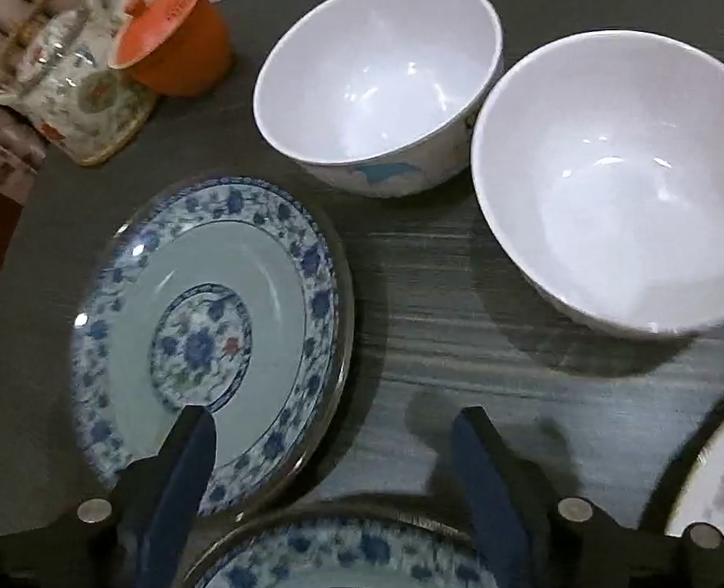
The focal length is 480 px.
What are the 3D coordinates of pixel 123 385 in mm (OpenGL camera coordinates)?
(-138, -54, -253)

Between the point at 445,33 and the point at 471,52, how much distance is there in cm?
1.9

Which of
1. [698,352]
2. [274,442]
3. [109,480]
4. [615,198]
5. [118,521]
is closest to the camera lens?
[118,521]

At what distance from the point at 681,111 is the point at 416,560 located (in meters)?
0.196

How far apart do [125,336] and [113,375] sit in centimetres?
2.5

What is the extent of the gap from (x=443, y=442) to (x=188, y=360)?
138 mm

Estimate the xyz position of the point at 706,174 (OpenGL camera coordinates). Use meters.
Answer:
(0.135, 0.046, -0.149)

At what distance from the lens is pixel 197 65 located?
0.294 m

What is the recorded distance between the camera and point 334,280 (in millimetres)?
204

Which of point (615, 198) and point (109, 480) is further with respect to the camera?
point (109, 480)

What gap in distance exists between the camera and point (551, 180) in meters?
0.180

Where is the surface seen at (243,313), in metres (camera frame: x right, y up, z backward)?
(-0.059, -0.010, -0.235)

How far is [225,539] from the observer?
18.0cm

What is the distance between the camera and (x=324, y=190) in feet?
0.819

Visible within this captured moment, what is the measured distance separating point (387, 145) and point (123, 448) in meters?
0.217

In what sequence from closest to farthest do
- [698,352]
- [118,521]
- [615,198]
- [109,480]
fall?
[118,521]
[698,352]
[615,198]
[109,480]

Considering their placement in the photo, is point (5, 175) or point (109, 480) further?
point (5, 175)

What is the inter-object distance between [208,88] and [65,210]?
17.1 cm

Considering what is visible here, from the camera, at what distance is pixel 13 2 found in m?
0.530

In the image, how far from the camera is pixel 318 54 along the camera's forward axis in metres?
0.223

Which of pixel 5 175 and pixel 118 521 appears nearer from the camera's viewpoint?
pixel 118 521

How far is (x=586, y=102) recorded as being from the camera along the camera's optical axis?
164 millimetres

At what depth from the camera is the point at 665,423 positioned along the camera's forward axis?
6.01 inches
